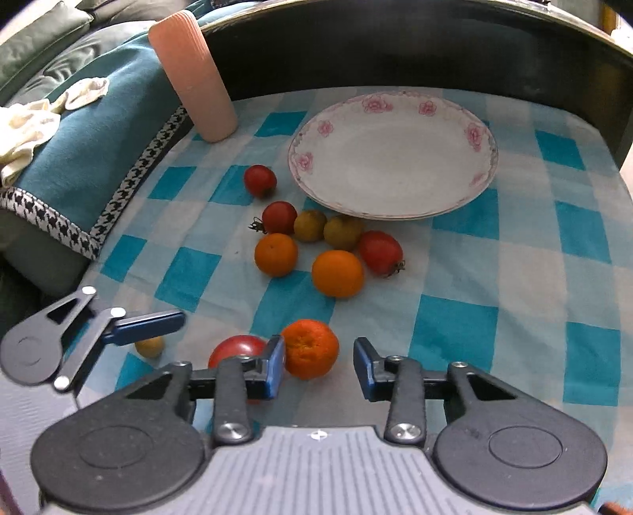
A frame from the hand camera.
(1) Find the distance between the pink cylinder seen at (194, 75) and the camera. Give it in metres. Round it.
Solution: 0.26
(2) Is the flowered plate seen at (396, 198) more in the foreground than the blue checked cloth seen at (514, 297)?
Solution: No.
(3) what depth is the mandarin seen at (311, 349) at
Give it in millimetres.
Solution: 139
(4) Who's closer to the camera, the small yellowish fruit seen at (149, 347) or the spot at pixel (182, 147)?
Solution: small yellowish fruit seen at (149, 347)
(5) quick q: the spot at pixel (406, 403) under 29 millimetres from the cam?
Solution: No.
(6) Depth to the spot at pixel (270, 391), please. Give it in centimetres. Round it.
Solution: 10
